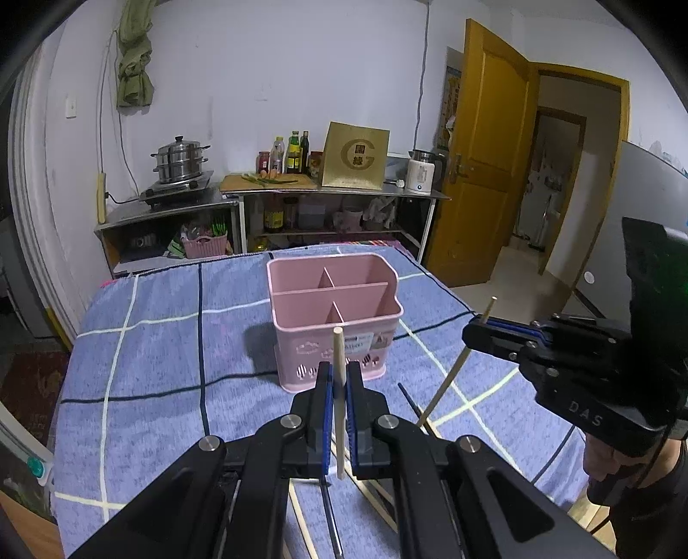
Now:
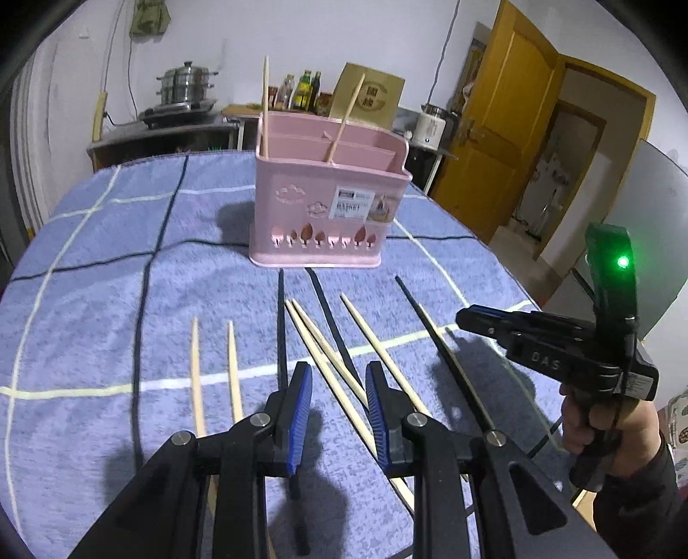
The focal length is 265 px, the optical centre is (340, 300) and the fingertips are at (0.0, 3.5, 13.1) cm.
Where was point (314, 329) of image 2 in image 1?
[339, 443]
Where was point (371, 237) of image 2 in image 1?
[375, 358]
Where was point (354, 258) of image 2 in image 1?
[364, 374]
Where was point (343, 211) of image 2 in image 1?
[350, 349]
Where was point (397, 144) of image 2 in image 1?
[388, 272]
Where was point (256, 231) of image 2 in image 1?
[283, 367]
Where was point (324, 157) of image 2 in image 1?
[328, 319]
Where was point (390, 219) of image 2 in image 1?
[389, 343]
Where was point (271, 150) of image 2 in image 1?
[285, 319]
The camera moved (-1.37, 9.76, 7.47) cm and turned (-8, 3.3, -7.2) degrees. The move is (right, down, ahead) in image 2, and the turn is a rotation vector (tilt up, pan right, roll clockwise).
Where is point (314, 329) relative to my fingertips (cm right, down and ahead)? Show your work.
In image 1: (339, 443)
Lens distortion: too large to triangulate
Estimated depth ≈ 21.3 cm
Right of the camera = (x - centre x) * depth / focal length = (314 - 340) * 21.3 / 265 = -2.1 cm
Down from the camera = (y - centre y) * depth / focal length = (329 - 300) * 21.3 / 265 = 2.3 cm
Offset = (right, down, depth) - fingertips = (-2.1, 2.3, 21.3) - (0.0, 3.5, 13.1) = (-2.1, -1.2, 8.2) cm
Between the fingers? no
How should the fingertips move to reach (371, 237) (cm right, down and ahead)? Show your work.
In image 1: (375, 358)
Lens distortion: small
Without the rotation = (375, 358) rotated by (8, -3.3, 7.2) degrees = (354, 323)
Shift in y = 323 - 237 = 86 px
Pixels from centre = 323 - 300 = 23 px
Depth = (focal length * move down - pixels from centre * move ahead) / shift = (265 * 9.76 - 23 * 7.47) / 86 = (2586.4 - 171.81) / 86 = 2414.59 / 86 = 28.1 cm
Right of the camera ≈ 3.3 cm
Down from the camera ≈ -6.9 cm
Offset = (right, down, depth) - fingertips = (3.3, -6.9, 28.1) - (0.0, 3.5, 13.1) = (3.3, -10.4, 15.0) cm
Between the fingers? no
